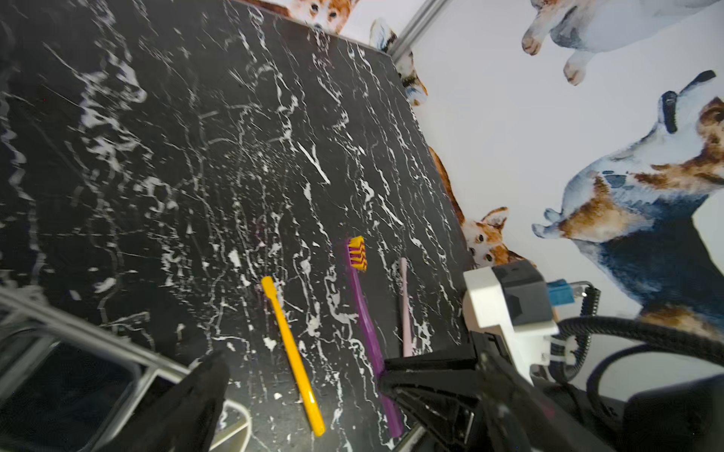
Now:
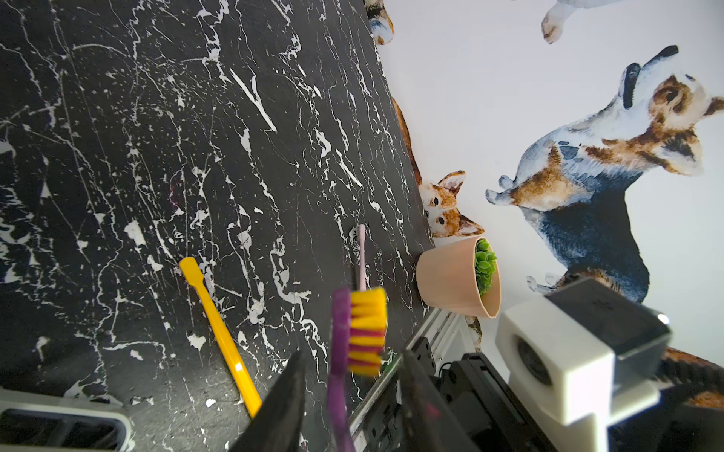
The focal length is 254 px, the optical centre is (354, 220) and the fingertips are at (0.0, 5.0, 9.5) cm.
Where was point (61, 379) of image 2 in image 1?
[188, 354]
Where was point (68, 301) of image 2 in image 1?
[195, 302]
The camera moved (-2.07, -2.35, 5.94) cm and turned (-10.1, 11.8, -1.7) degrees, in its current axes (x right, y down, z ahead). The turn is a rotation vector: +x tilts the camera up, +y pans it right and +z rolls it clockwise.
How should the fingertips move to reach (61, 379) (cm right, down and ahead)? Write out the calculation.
In image 1: (188, 354)
Lens distortion: small
Corrected for the turn = (188, 354) rotated by (10.1, -11.8, 1.7) degrees = (115, 312)
Disparity in y = 312 - 379 = -67 px
Pixels from centre = 312 - 220 = 92 px
Depth = (focal length · move down - pixels from centre · move ahead) / disparity = (254 · (-2.35) - 92 · 5.94) / (-67) = (-596.9 - 546.48) / (-67) = -1143.38 / (-67) = 17.1 cm
Right of the camera ≈ -19.8 cm
Down from the camera ≈ 10.1 cm
Offset = (right, down, depth) - fingertips = (-19.8, 10.1, 17.1) - (0.0, 5.0, 9.5) = (-19.8, 5.1, 7.6) cm
Between the fingers? no
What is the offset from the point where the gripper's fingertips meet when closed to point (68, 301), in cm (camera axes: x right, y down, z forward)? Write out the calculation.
In image 1: (195, 302)
Lens distortion: small
Corrected for the turn = (195, 302) rotated by (10.1, -11.8, 1.7) degrees = (117, 258)
Disparity in x = 117 - 68 = 49 px
Pixels from centre = 117 - 354 = -237 px
Depth = (focal length · move right - pixels from centre · move ahead) / disparity = (254 · (-2.07) - (-237) · 5.94) / 49 = (-525.78 - (-1407.78)) / 49 = 882 / 49 = 18.0 cm
Right of the camera ≈ -20.4 cm
Down from the camera ≈ 5.4 cm
Offset = (right, down, depth) - fingertips = (-20.4, 5.4, 18.0) - (0.0, 5.0, 9.5) = (-20.4, 0.4, 8.5) cm
Between the fingers? no
